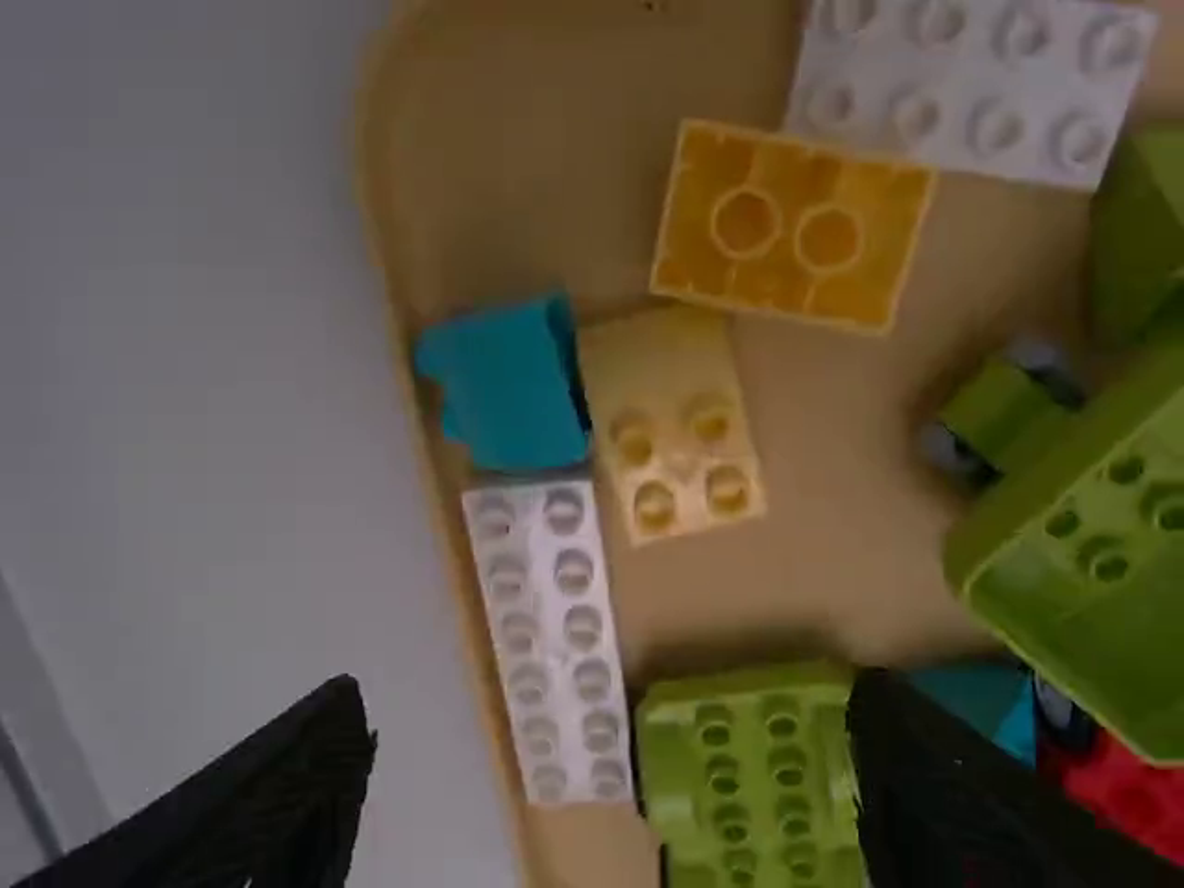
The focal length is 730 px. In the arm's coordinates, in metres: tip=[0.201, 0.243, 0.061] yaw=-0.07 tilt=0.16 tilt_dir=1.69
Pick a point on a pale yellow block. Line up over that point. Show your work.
Pale yellow block: at (670, 422)
Spot straight below the gripper: (620, 514)
Error right in the picture ≈ 0.011 m
Error up in the picture ≈ 0.021 m
Picture right, in the arm's axes = (cos(yaw), sin(yaw)) = (cos(-0.07), sin(-0.07)) = (0.998, -0.070)
Picture up, in the arm's axes = (-sin(yaw), cos(yaw)) = (0.070, 0.998)
Move = error right * picture right + error up * picture up = 0.011 * (0.998, -0.070) + 0.021 * (0.070, 0.998) = (0.012, 0.020) m
New position = tip + move = (0.201, 0.243) + (0.012, 0.020) = (0.213, 0.263) m
Distance to move = sqrt(0.012^2 + 0.020^2) = 0.023 m
Lined up already (within 0.02 m)? 0.023 >= 0.02, so no
